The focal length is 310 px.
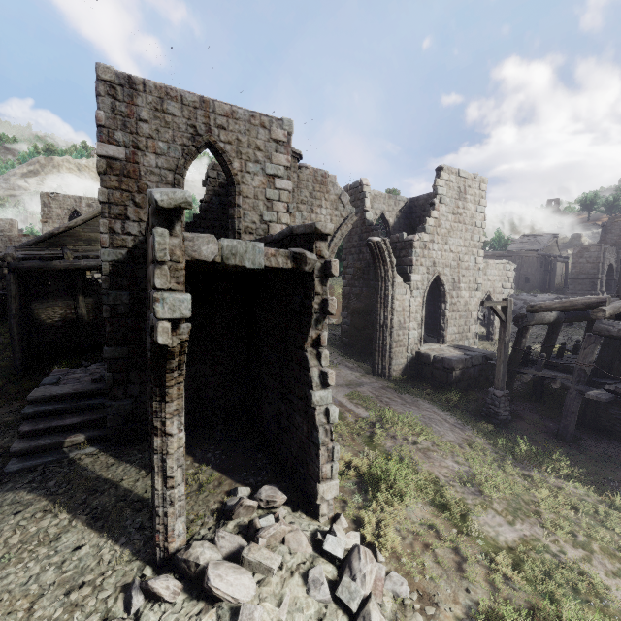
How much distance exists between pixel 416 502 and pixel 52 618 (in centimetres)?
739

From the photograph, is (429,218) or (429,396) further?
(429,218)

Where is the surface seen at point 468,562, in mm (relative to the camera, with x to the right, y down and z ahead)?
(3198, 5106, 6297)

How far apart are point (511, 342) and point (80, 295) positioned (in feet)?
90.8

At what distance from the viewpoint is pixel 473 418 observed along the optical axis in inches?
472

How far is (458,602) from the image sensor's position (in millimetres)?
5543

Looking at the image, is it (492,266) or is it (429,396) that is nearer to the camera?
(429,396)

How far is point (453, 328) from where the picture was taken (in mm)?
17891

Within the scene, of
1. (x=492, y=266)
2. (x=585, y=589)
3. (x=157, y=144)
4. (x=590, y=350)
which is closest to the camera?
(x=585, y=589)

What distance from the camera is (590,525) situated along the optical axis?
288 inches

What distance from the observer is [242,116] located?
10555 mm

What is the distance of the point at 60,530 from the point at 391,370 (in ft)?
42.4

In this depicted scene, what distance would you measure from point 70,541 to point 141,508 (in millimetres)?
1314

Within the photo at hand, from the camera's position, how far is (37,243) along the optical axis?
16.7 meters

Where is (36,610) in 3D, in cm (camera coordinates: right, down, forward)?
(-459, 502, 520)

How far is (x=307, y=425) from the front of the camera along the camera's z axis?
291 inches

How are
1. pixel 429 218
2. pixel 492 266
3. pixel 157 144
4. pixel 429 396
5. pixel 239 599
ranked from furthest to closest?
1. pixel 492 266
2. pixel 429 218
3. pixel 429 396
4. pixel 157 144
5. pixel 239 599

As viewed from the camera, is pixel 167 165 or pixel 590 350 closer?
pixel 167 165

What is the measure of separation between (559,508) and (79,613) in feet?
33.5

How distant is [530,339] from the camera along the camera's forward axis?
72.6 feet

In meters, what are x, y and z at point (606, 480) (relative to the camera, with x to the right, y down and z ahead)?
(8.71, 5.00, 9.12)

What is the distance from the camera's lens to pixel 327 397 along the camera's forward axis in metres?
7.15

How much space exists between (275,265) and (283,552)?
5354 mm
